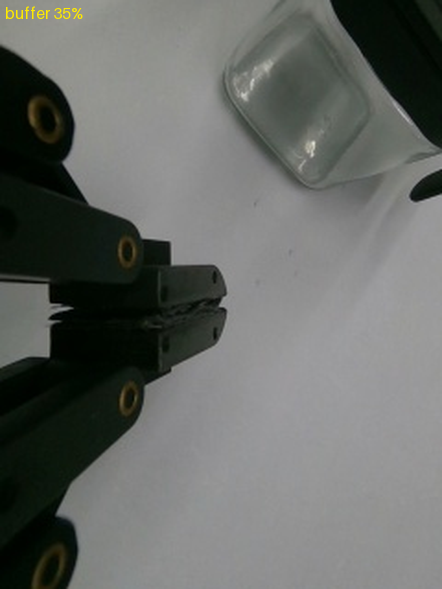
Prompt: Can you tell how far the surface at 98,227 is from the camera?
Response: 62 mm

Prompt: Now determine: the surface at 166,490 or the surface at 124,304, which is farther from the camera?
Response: The surface at 166,490

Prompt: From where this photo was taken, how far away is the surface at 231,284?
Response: 166 mm

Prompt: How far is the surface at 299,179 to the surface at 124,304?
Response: 128 mm

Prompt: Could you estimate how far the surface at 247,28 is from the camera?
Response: 167 mm

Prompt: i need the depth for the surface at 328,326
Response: 189 mm

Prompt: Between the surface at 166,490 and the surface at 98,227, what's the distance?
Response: 127 mm

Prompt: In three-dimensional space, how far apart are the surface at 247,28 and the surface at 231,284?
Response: 112 mm

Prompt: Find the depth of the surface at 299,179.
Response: 179 mm

